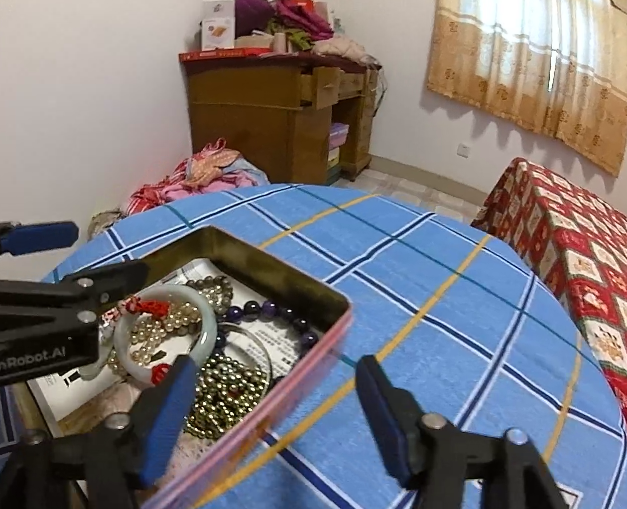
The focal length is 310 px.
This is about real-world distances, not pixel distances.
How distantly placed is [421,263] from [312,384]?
178 millimetres

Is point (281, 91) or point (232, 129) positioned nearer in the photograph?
point (281, 91)

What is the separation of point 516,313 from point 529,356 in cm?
5.0

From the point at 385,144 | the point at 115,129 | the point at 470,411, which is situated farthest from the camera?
the point at 385,144

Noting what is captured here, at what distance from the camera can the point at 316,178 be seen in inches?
55.94

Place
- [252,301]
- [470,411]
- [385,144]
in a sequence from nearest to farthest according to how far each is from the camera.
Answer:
[470,411] → [252,301] → [385,144]

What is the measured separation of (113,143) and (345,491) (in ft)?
4.206

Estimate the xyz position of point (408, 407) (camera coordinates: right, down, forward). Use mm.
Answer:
(29, 44, 79)

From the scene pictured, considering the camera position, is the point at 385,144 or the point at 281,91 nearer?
the point at 281,91

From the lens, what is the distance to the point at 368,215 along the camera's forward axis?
0.362m

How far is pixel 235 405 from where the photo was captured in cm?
15.1

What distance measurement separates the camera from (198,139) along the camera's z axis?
1.324m

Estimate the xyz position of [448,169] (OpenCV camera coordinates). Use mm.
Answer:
(972, -614, 2004)

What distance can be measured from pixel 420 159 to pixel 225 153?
146.3cm

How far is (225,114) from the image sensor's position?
1190mm

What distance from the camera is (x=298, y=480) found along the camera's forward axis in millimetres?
135

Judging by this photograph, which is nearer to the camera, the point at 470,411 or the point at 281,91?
the point at 470,411

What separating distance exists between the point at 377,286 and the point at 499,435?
6.44 inches

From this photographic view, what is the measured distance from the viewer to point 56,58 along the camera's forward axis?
1.924ft

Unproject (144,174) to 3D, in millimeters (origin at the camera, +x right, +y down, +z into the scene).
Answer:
(-717, -363, 1159)

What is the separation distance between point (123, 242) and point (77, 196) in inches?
36.72

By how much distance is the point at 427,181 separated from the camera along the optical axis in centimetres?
210.5

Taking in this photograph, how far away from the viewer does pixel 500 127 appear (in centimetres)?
164.8
